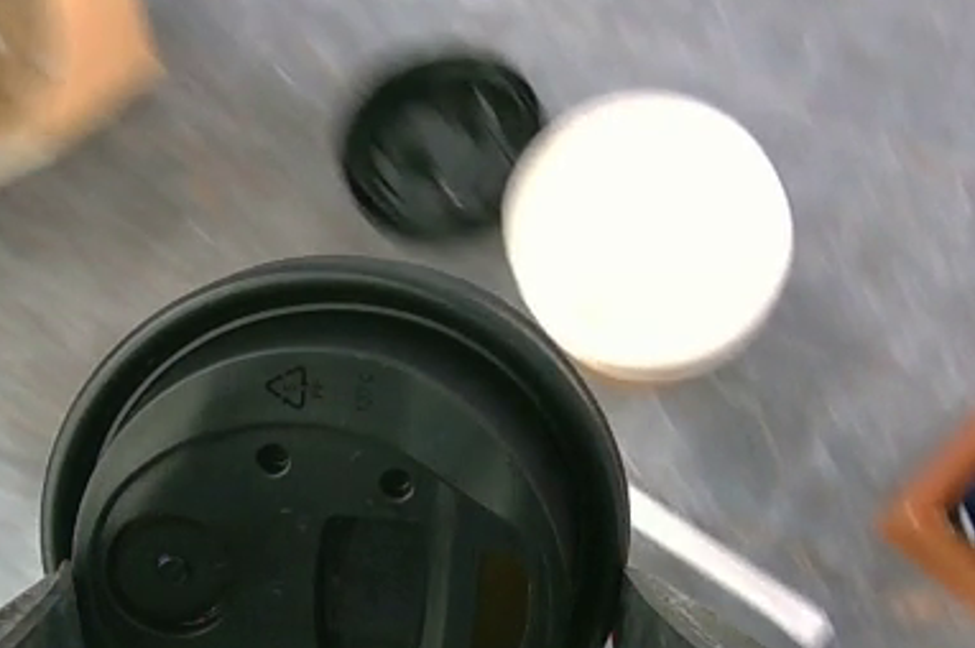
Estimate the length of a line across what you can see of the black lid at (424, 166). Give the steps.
True size ≈ 8.5 cm
Edges: (393, 232), (478, 58)
Apparent size = √((478 − 393)² + (232 − 58)²) = 194 px
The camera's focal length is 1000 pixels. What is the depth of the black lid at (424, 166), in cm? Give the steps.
Depth = focal length × true size ÷ apparent size = 1000 × 8.5 ÷ 194 = 43.8 cm
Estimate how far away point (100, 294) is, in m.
0.48
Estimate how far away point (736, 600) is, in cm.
40.3
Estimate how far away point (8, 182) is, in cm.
50.6
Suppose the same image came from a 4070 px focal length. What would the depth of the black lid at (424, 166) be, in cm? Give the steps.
Depth = focal length × true size ÷ apparent size = 4070 × 8.5 ÷ 194 = 178.3 cm
